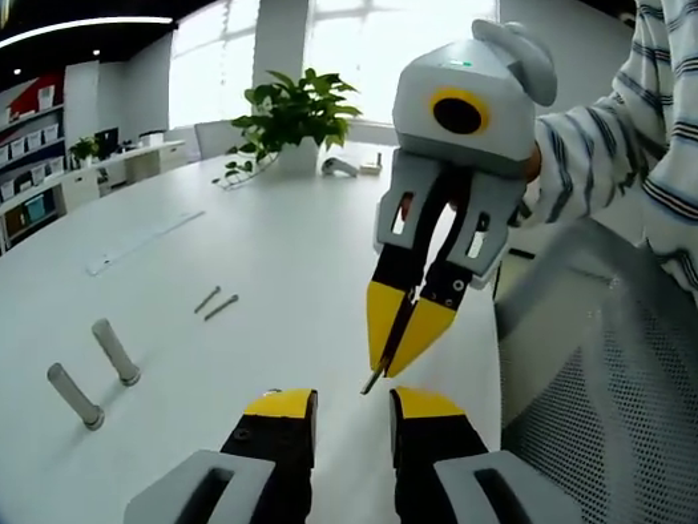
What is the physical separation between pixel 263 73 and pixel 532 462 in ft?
10.796

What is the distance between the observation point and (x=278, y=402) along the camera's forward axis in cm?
9.0

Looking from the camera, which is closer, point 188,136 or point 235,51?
point 235,51

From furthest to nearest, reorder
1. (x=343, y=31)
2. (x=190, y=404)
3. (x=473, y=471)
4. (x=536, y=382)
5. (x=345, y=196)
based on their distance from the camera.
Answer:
(x=343, y=31) → (x=345, y=196) → (x=536, y=382) → (x=190, y=404) → (x=473, y=471)

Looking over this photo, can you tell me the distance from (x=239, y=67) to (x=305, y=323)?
11.659 ft

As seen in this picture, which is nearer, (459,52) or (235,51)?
(459,52)

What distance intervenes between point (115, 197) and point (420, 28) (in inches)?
100.21

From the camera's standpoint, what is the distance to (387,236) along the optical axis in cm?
15.3

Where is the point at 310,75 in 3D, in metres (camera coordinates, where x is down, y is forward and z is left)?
(-0.603, 0.762, 0.124)

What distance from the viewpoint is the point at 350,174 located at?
35.34 inches

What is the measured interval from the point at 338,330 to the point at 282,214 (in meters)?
0.340

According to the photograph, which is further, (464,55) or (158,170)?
(158,170)

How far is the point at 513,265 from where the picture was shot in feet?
6.878

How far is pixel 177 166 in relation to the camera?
2697 mm

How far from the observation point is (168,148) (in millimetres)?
2509

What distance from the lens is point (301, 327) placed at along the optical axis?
0.281 m

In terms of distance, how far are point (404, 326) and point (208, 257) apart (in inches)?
13.78

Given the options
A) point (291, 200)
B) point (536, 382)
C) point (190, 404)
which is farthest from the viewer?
point (291, 200)

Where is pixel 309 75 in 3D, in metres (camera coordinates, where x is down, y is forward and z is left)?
(-0.603, 0.762, 0.128)

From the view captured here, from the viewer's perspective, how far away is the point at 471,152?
5.01 inches

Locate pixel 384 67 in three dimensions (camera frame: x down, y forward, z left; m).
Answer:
(-1.738, 2.071, -0.319)

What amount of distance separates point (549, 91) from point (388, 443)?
0.792ft

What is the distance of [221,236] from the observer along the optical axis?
45.9 centimetres
